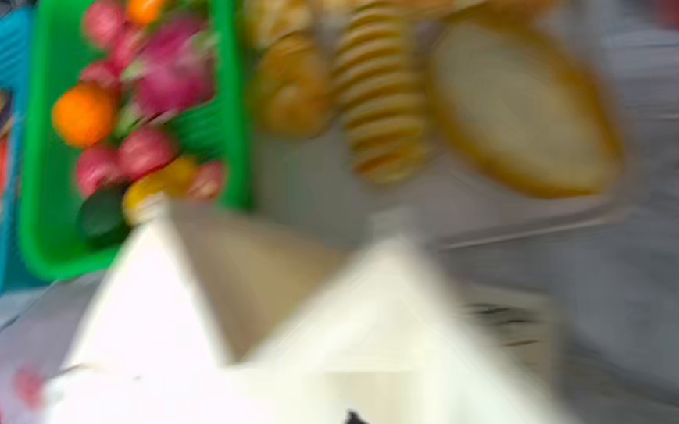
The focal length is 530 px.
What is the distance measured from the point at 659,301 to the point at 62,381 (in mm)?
356

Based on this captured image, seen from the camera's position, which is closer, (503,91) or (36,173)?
(503,91)

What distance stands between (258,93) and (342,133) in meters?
0.083

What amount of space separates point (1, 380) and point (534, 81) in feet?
2.049

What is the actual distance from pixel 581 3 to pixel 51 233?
0.498 meters

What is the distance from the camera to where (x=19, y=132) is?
50.7cm

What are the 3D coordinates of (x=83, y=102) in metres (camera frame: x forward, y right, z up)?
(0.511, -0.273, 0.109)

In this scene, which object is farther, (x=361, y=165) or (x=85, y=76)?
(x=85, y=76)

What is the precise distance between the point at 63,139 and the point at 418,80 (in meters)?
0.378

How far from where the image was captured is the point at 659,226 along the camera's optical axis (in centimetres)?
40.8

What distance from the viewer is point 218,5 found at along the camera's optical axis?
450 mm

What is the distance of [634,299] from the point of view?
0.405m

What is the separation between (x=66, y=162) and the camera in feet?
1.745

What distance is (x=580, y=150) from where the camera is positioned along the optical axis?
38.9 cm

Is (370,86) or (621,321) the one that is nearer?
(621,321)

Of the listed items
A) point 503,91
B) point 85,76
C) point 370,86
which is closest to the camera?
point 503,91

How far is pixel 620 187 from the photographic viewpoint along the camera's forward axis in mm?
414

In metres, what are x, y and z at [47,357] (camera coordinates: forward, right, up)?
(0.556, -0.334, -0.162)

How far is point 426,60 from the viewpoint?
43.9 cm

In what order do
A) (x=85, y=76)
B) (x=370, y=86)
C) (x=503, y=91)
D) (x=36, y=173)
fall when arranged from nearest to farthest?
(x=503, y=91) < (x=370, y=86) < (x=36, y=173) < (x=85, y=76)

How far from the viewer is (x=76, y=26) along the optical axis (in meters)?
0.579

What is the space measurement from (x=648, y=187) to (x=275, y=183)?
262 millimetres

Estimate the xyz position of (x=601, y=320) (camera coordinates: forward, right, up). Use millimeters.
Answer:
(408, 154, -61)
